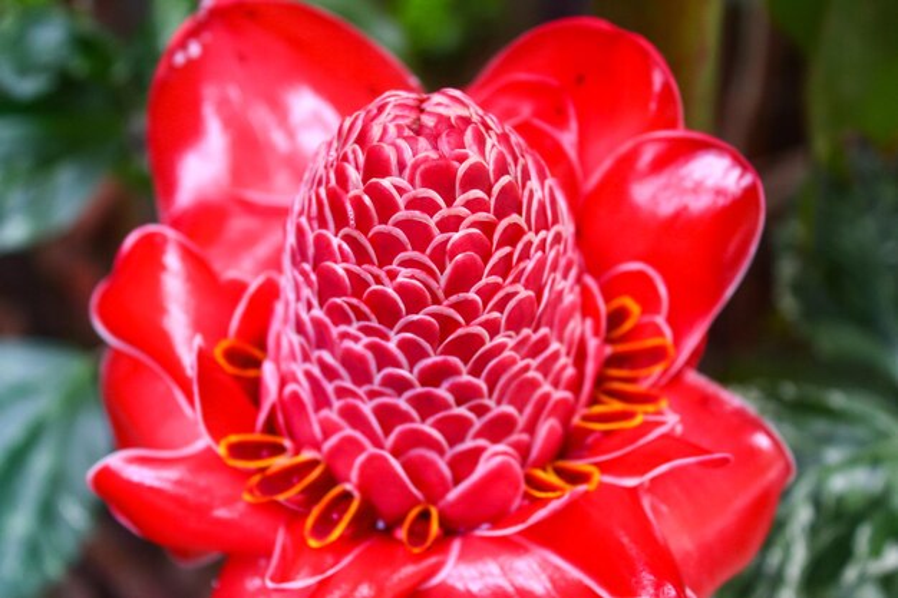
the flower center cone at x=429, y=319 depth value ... 10 inches.
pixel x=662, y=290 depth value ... 11 inches.
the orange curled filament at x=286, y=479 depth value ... 11 inches.
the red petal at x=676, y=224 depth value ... 11 inches.
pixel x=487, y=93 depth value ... 12 inches.
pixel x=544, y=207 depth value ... 10 inches.
